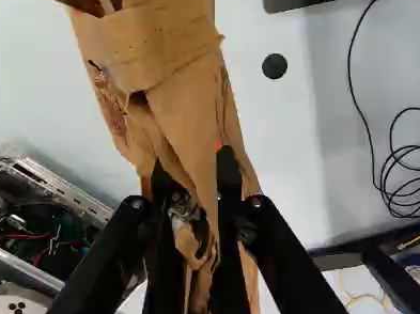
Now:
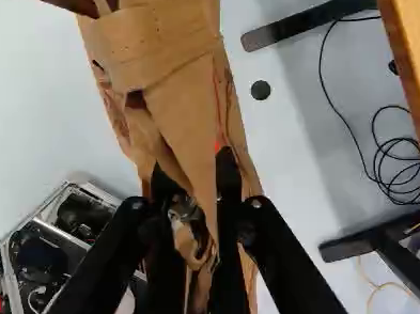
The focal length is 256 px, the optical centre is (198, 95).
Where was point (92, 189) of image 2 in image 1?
[32, 167]
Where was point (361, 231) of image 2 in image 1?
[351, 242]
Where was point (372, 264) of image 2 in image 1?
[353, 277]
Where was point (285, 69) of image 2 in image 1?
[308, 44]
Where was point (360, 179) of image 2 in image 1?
[364, 186]
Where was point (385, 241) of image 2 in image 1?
[378, 257]
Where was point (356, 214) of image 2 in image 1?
[350, 223]
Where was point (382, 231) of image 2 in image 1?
[374, 243]
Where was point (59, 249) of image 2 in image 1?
out of view
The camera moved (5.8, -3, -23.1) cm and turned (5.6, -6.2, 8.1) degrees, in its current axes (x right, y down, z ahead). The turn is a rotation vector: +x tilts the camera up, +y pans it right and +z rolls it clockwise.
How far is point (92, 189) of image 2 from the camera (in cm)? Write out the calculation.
Same point in image 1: (32, 167)
Lens distortion: small
Without the rotation = (32, 167) rotated by (-5.6, 6.2, -8.1) degrees = (77, 210)
Shift in y = 210 - 189 = 21 px
Pixels from centre = 210 - 95 = 115 px
Depth = (focal length × move down - pixels from centre × move ahead) / shift = (256 × (-3) - 115 × (-23.1)) / 21 = (-768 - (-2656.5)) / 21 = 1888.5 / 21 = 89.9 cm
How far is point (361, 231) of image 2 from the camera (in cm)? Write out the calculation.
Same point in image 1: (351, 242)
Lens distortion: small
Without the rotation = (351, 242) rotated by (-5.6, 6.2, -8.1) degrees = (428, 262)
Shift in x = 428 - 361 = 67 px
Pixels from centre = 428 - 198 = 230 px
Depth = (focal length × move right - pixels from centre × move ahead) / shift = (256 × 5.8 - 230 × (-23.1)) / 67 = (1484.8 - (-5313)) / 67 = 6797.8 / 67 = 101.5 cm
